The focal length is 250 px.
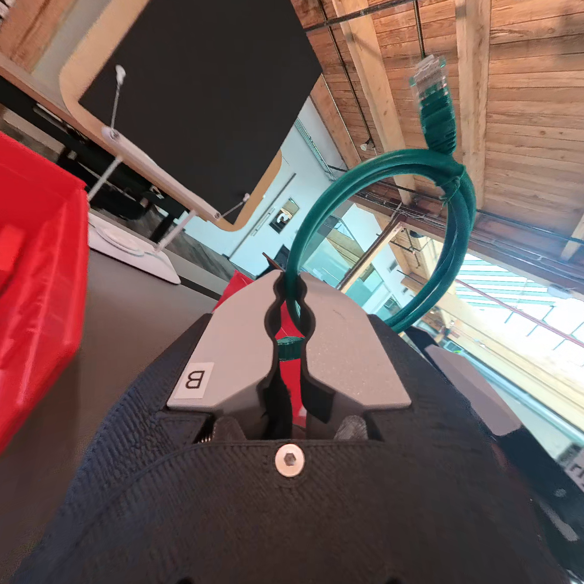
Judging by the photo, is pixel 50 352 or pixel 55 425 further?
pixel 55 425

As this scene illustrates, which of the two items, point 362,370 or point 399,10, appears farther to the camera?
point 399,10

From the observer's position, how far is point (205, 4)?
393 mm

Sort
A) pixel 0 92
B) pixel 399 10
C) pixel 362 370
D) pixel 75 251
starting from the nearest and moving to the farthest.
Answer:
pixel 362 370 → pixel 75 251 → pixel 0 92 → pixel 399 10

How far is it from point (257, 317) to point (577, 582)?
240mm

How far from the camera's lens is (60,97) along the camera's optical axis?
4.998ft

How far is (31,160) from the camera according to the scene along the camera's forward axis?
244 millimetres

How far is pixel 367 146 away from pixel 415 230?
178.7cm

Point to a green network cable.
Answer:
(411, 158)

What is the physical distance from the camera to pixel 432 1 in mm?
2191

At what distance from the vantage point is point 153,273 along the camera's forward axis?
45.2 centimetres

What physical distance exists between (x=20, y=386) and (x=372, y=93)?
4.148 m

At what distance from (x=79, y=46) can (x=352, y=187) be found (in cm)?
46.6

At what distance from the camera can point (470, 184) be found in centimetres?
11.1

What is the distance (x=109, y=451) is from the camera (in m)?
0.055

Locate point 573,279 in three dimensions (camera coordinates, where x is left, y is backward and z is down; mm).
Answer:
(-3655, -3181, -156)

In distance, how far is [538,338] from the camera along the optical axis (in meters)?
4.859

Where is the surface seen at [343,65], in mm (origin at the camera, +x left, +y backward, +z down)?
(-723, -3414, -3155)
